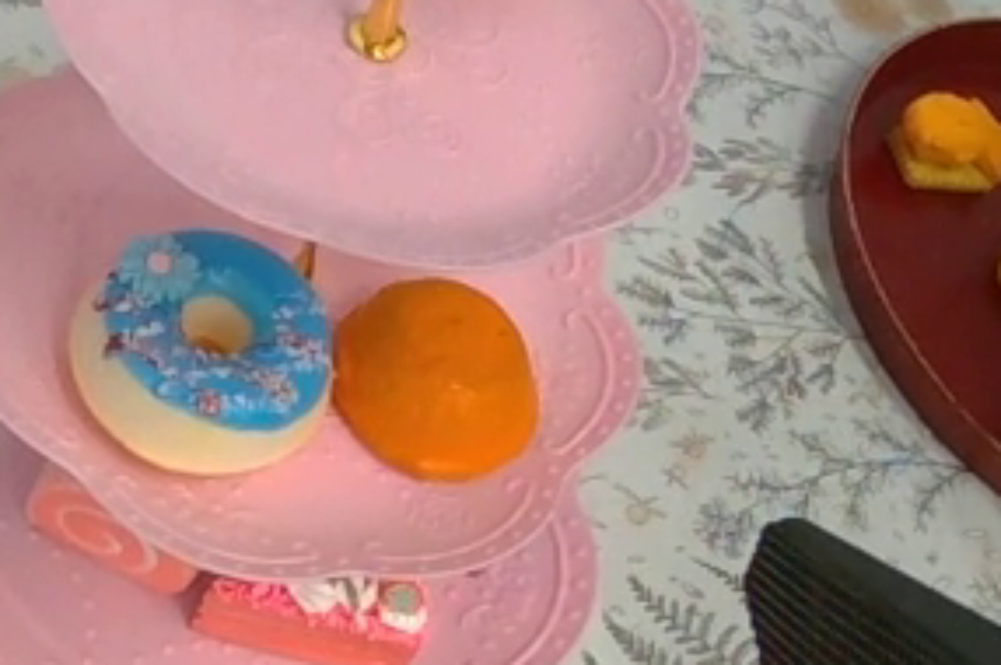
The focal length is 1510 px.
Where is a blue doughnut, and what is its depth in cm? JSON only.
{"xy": [257, 386], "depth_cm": 37.7}
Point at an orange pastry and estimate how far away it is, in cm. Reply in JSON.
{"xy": [950, 141], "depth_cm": 67.8}
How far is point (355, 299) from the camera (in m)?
0.431
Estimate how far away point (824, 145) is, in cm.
69.4
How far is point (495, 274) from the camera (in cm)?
45.1
